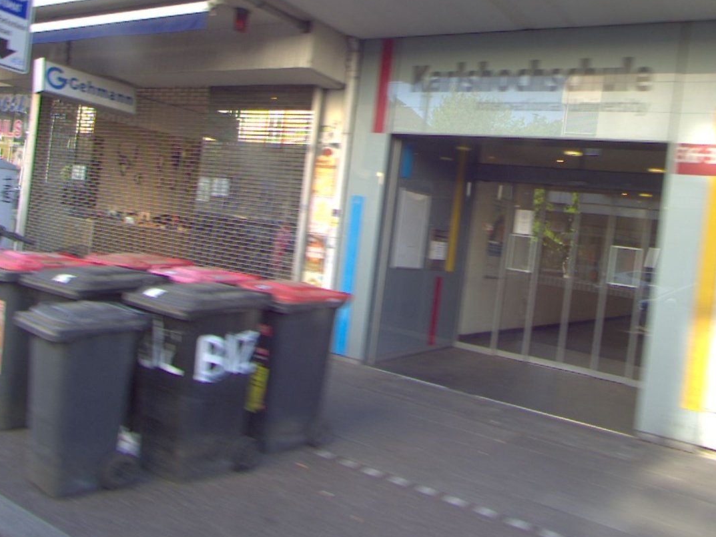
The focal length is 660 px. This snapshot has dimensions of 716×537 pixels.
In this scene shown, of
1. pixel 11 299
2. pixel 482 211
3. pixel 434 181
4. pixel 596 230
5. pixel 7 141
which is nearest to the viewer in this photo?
pixel 11 299

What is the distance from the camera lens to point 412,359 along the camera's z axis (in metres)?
7.75

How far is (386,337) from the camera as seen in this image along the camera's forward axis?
290 inches

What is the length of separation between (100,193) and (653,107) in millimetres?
7597

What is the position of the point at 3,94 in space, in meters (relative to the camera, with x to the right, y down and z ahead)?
(-6.58, -3.13, 12.75)

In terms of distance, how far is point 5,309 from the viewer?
168 inches

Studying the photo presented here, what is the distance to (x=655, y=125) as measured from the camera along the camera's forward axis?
5377 mm

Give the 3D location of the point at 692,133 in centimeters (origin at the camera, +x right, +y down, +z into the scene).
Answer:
(276, -106, 519)

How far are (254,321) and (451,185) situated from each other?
480 centimetres

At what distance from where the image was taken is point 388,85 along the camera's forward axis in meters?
6.98

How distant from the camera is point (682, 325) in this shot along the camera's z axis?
523cm

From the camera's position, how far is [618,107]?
556 centimetres

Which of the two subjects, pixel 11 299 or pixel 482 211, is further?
pixel 482 211

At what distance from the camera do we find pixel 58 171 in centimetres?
1100

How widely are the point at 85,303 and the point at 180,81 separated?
17.9 ft

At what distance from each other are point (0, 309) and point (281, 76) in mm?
4127

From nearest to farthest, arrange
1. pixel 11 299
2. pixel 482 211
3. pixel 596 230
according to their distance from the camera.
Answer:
pixel 11 299
pixel 482 211
pixel 596 230

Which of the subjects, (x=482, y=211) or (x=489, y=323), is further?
(x=489, y=323)

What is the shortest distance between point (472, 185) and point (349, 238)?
7.55ft

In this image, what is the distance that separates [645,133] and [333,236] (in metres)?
3.41

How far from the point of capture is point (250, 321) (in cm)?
388

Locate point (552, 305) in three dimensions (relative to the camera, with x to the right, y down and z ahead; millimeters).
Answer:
(3744, 684, 12398)

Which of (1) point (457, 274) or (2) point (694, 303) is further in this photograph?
(1) point (457, 274)
